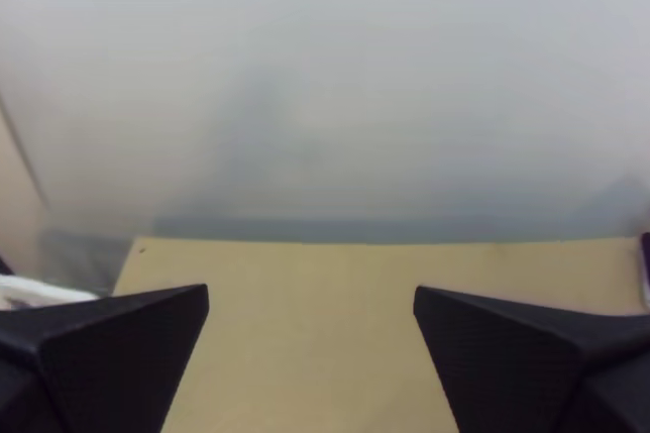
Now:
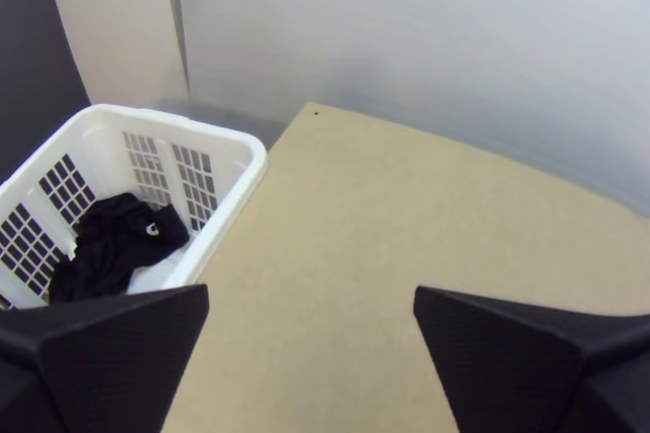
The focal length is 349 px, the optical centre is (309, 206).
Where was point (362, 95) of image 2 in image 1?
[195, 204]
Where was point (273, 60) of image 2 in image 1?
[110, 188]
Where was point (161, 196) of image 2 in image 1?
hidden
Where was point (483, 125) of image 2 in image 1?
[316, 201]
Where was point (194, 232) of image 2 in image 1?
hidden
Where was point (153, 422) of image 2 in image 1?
on the gripper
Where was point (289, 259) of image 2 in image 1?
hidden
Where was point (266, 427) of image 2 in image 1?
out of view
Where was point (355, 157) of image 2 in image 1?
hidden
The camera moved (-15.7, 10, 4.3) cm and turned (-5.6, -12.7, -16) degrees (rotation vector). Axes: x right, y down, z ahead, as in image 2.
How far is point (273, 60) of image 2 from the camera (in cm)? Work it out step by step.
Match in image 1: (110, 188)
Lens distortion: too large to triangulate
Estimated depth ≈ 65.3 cm
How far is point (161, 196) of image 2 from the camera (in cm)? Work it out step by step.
Match in image 1: hidden, so can't triangulate
Estimated depth ≈ 61.7 cm
